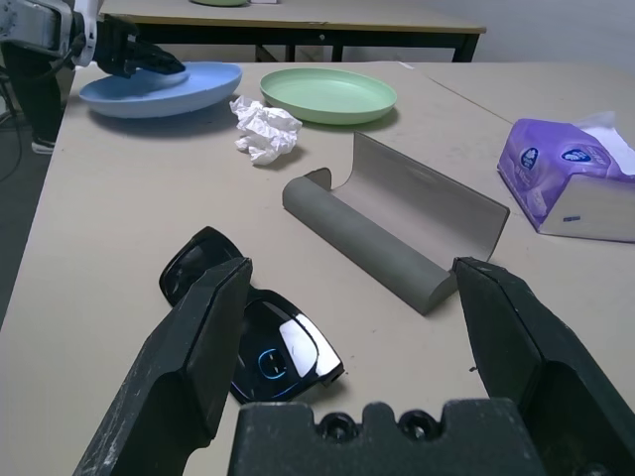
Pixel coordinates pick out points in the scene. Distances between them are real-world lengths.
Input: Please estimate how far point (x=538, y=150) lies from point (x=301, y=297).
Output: 26.3 centimeters
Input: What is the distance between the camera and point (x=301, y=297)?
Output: 25.1 centimeters
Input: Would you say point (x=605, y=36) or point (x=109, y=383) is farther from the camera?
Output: Point (x=605, y=36)
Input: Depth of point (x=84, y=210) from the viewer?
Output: 29.8 centimeters
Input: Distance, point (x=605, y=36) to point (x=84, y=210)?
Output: 161.5 centimeters
